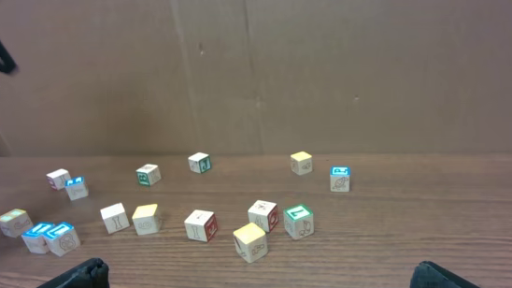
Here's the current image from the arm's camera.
Would the claim 'the blue-faced cube at (339, 171) sits to the left of the wooden cube at (248, 236) from the camera's view' be accurate?
no
Starting a slow upward pan at the bottom of the picture, which would a viewer see before the other: the blue-faced cube at (339, 171) or the wooden cube at (248, 236)?
the wooden cube
If a plate must go to the right of both the wooden cube at (248, 236) and the blue-faced cube at (339, 171) in the image, which one must it go beside, the wooden cube at (248, 236) or the blue-faced cube at (339, 171)?
the blue-faced cube
